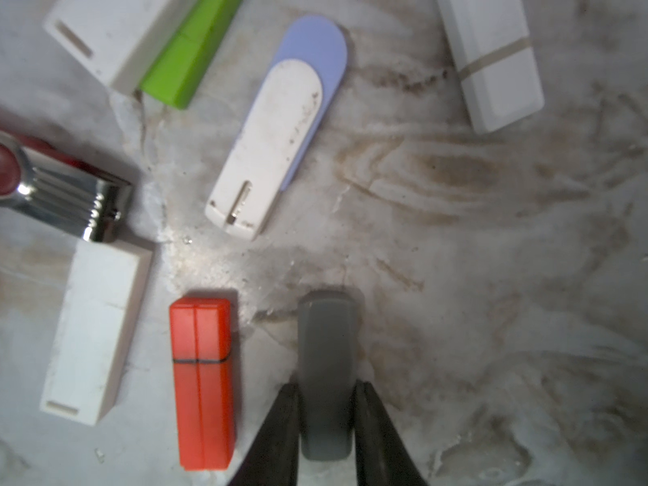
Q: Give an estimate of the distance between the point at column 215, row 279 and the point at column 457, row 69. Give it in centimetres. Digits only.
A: 9.5
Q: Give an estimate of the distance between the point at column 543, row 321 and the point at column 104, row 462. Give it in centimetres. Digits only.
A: 16.3
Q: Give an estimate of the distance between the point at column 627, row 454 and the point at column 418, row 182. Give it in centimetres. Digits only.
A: 13.1
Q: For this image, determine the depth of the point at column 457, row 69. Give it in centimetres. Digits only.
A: 7.9
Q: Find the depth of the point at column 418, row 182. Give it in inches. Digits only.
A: 3.4
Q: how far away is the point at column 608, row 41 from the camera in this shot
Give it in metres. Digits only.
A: 0.080
